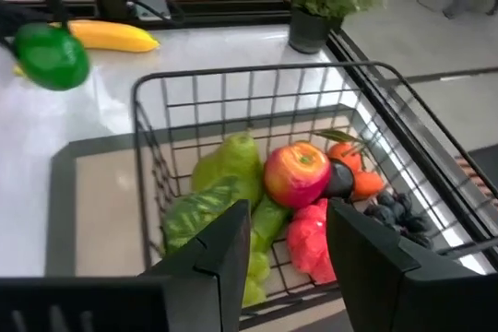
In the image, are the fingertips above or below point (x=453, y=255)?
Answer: Above.
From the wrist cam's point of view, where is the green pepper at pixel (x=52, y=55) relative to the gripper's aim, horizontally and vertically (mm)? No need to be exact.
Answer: Left 238 mm, up 52 mm.
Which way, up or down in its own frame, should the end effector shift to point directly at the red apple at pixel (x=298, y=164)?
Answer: Down.
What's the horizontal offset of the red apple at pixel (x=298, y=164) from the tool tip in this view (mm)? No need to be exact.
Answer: Right 18 mm.
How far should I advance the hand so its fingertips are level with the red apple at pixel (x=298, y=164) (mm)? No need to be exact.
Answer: ~161 mm.
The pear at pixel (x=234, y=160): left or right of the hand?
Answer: Left.
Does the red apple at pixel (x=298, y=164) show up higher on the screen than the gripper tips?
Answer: Yes.
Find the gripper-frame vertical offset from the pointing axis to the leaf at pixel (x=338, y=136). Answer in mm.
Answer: Down 42 mm.
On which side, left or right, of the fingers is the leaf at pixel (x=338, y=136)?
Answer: Right.
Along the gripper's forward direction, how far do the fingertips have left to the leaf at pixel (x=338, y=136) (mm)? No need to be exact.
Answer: ~258 mm.
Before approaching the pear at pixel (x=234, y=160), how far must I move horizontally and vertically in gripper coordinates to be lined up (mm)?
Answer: Left 40 mm, down 39 mm.
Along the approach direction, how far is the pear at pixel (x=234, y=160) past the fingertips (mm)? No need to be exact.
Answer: ~163 mm.
